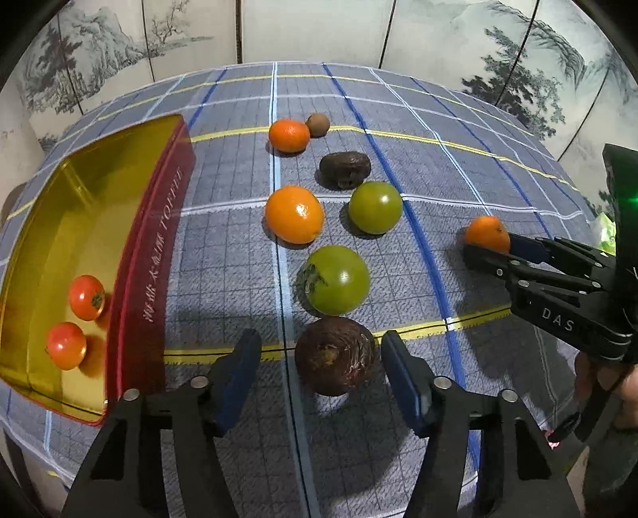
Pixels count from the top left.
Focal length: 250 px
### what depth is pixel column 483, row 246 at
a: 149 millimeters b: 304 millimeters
a

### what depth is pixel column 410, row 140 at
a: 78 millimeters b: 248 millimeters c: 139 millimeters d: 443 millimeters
b

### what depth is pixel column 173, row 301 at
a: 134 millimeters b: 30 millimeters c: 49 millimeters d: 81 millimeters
a

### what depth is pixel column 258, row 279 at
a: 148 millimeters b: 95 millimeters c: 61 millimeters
a

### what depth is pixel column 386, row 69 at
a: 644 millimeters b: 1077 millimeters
a

